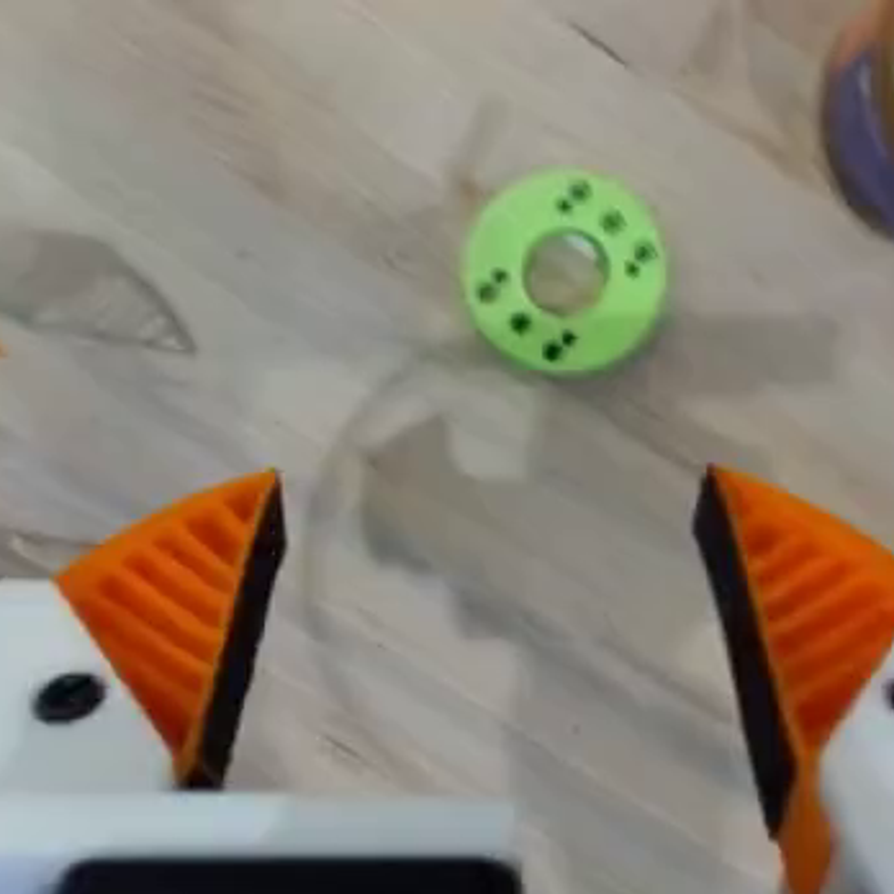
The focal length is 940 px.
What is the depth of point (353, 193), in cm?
42.3
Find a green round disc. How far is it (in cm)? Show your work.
Pixel: (566, 204)
Opposite edges: (565, 170), (565, 373)
Apparent span = 373 - 170 = 203 px
Real span ~ 8.7 cm
Distance = focal length * real span / apparent span = 940 * 8.7 / 203 = 40.3 cm
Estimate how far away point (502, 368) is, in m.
0.431
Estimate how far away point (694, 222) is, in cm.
42.4
